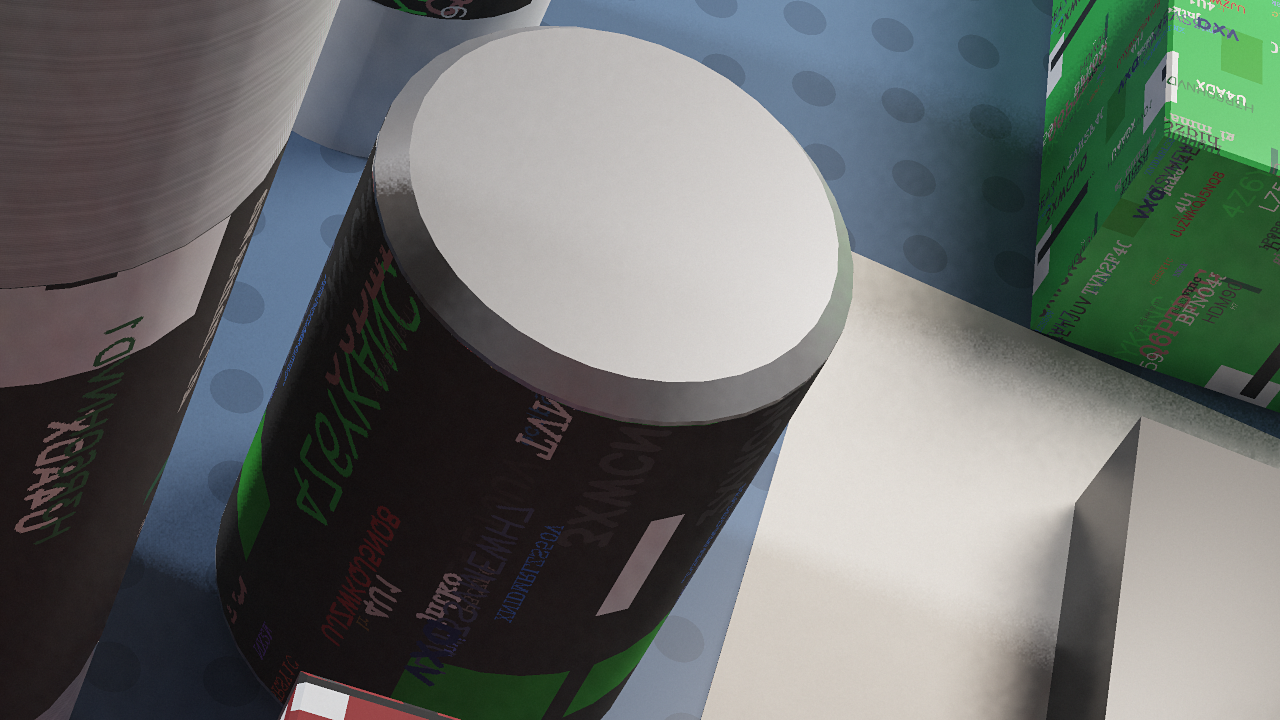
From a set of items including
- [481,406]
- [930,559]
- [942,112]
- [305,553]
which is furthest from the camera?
[942,112]

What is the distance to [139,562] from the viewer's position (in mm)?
533

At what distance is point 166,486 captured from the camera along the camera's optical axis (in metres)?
0.544

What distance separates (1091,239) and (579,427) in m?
0.193

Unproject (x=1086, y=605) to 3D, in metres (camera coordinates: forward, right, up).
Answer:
(0.578, 0.081, -0.044)

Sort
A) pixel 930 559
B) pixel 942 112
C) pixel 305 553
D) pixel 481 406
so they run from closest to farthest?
1. pixel 481 406
2. pixel 305 553
3. pixel 930 559
4. pixel 942 112

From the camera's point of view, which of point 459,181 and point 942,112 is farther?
point 942,112

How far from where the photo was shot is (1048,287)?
24.82 inches

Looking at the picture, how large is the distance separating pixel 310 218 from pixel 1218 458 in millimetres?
173

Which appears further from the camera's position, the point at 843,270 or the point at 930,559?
the point at 930,559

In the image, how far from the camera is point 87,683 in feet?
1.694

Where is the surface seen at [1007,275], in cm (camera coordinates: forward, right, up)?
(64.2, 7.4, 1.7)

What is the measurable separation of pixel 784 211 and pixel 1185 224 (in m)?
0.155

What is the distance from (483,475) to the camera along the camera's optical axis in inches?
18.14

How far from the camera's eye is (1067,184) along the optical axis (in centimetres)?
64.0

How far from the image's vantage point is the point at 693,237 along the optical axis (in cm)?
46.6

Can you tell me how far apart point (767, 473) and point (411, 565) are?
0.407 feet

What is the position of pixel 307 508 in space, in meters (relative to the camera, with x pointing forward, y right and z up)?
(0.492, -0.051, -0.023)

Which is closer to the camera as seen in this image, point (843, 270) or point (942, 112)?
point (843, 270)

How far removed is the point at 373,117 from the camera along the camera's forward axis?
59.6cm

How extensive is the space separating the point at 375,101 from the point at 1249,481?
0.576 feet

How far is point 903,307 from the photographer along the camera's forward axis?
0.627 m

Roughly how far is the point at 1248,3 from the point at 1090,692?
14.7cm
